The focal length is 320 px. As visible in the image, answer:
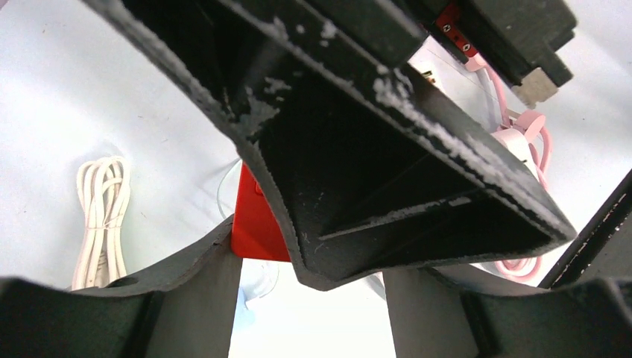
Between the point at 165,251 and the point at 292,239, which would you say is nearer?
the point at 292,239

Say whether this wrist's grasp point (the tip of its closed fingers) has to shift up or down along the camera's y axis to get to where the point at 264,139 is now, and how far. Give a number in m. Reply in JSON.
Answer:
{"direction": "up", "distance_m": 0.026}

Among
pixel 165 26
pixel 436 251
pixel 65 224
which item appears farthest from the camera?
pixel 65 224

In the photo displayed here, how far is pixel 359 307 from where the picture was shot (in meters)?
0.38

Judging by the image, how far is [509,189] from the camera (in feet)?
0.17

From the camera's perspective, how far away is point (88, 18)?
37.9cm

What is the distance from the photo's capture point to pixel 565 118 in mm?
386

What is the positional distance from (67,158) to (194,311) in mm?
400

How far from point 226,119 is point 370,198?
0.117 feet

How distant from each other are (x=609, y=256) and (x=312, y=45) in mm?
499

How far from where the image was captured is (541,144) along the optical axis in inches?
14.64

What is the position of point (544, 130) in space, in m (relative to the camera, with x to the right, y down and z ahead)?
(0.249, -0.054, 0.350)

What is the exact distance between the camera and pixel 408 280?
9.9 centimetres

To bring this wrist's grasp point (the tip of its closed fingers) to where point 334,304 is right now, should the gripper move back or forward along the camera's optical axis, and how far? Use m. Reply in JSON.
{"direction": "forward", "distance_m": 0.227}

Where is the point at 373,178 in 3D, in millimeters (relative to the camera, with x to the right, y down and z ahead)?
(11, 0, 66)

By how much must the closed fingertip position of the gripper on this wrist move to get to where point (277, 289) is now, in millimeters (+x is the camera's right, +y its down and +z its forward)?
(-46, 109, 226)

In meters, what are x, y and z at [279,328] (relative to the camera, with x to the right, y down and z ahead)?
(-0.045, 0.175, 0.374)

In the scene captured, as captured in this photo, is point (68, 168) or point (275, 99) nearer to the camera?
point (275, 99)

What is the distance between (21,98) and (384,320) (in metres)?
0.50

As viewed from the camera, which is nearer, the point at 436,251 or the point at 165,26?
the point at 165,26

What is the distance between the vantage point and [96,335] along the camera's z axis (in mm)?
51

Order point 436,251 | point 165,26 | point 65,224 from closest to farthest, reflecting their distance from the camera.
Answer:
point 165,26 → point 436,251 → point 65,224

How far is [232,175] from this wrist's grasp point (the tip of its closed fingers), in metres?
0.25

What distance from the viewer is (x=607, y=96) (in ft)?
1.27

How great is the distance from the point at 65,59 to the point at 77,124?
0.08 meters

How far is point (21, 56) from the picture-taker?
37.7cm

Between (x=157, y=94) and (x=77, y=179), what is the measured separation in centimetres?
13.0
